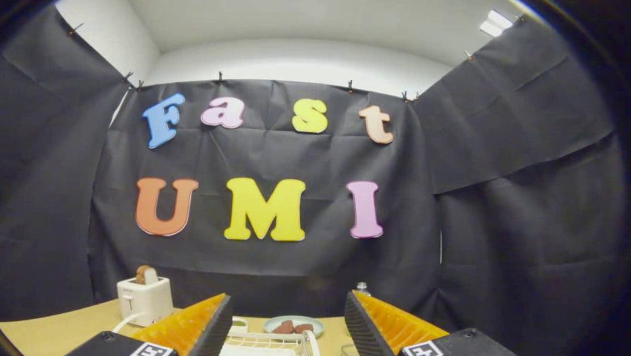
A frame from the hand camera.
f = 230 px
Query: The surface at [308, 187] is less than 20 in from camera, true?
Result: no
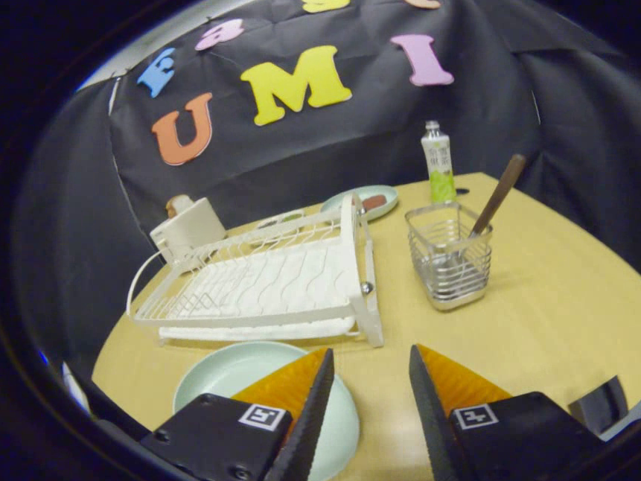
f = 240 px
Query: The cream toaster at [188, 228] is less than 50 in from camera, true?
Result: yes
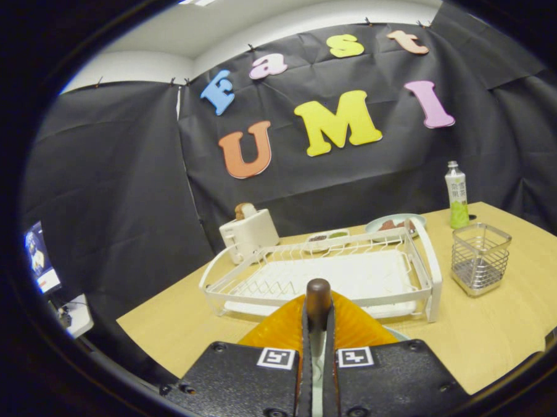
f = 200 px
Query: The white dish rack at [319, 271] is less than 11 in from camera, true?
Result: no
